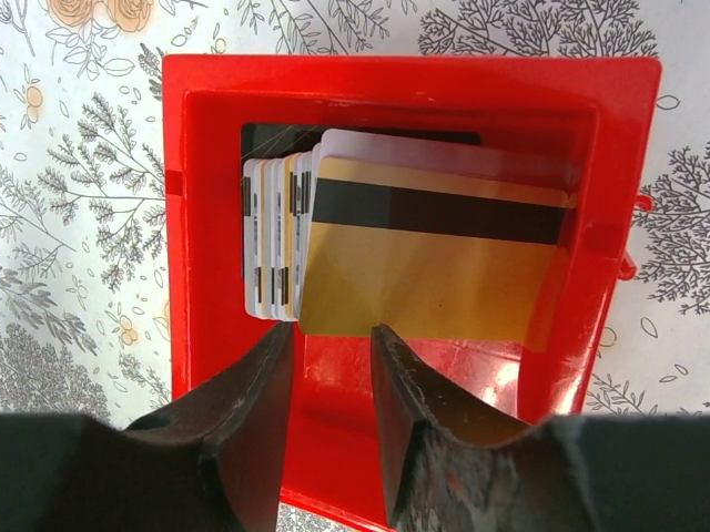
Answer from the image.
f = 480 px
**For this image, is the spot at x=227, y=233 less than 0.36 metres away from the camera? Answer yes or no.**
Yes

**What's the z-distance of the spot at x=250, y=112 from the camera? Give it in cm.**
14.4 centimetres

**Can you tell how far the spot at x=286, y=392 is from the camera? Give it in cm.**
12.1 centimetres

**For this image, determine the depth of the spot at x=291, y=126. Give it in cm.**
14.4 centimetres

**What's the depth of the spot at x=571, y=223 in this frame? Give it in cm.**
12.3 centimetres

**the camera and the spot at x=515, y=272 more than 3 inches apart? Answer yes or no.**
Yes

